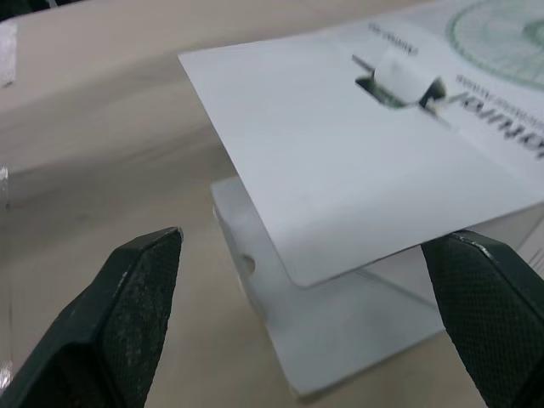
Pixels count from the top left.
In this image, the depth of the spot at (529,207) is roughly 92 mm.
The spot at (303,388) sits 140 mm from the camera.
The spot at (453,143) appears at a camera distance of 116 mm.
